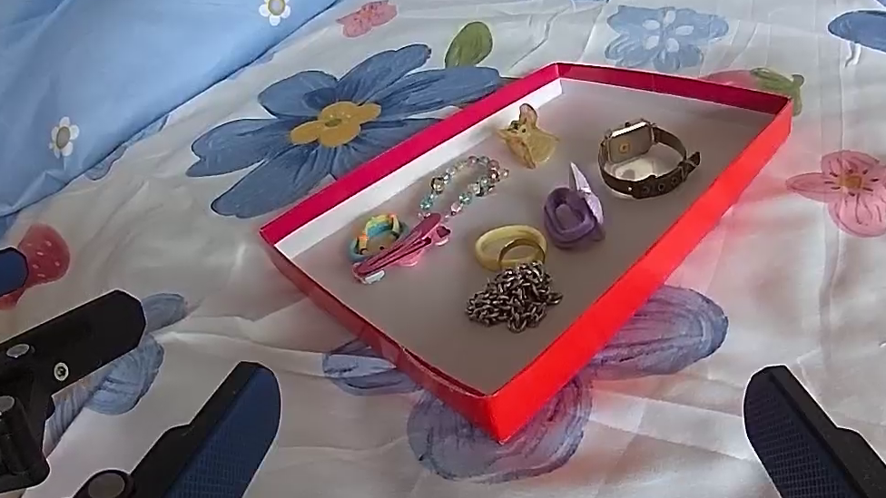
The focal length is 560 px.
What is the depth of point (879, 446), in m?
0.15
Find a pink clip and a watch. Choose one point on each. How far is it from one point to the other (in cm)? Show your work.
Pink clip: pixel (428, 232), depth ≈ 30.9 cm
Watch: pixel (634, 138), depth ≈ 35.7 cm
Offset across the image ≈ 14.0 cm
Depth offset = 35.7 - 30.9 = 4.8 cm
Straight-line distance = √(offset across the image² + depth offset²) = √(14.0² + 4.8²) = 14.8 cm
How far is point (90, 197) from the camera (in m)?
0.44
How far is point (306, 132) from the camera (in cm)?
47.5
